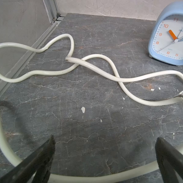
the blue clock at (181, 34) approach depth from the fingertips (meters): 0.146
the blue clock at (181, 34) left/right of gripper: right
